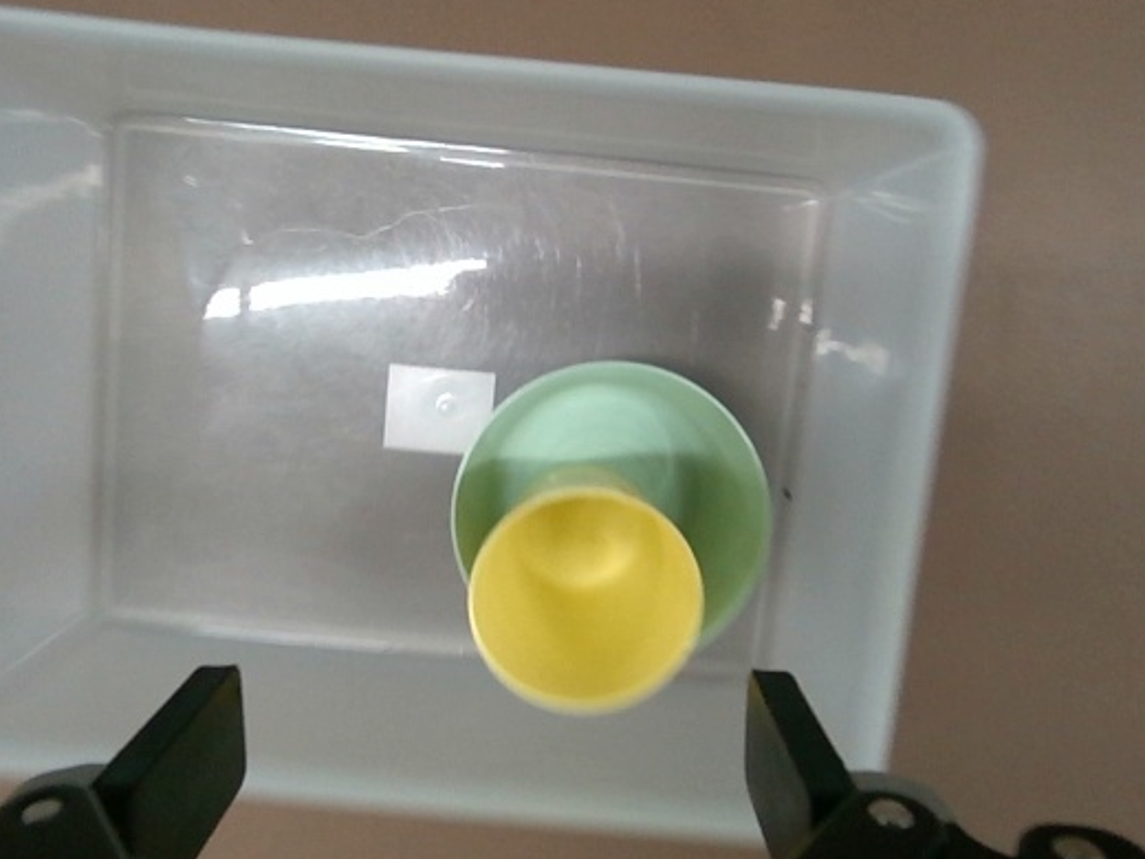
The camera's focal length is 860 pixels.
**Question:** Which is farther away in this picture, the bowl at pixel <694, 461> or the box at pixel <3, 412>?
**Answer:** The bowl is further away.

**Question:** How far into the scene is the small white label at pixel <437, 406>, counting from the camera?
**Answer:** The camera is 36.4 cm from the small white label at pixel <437, 406>.

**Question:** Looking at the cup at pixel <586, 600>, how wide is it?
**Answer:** I'd say 7.9 cm.

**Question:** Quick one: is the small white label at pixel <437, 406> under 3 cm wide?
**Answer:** no

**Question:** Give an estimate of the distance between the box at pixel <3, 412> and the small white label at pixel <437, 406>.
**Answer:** About 16.1 cm, straight-line.

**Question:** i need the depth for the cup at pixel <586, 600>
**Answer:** I'd say 35.4 cm.

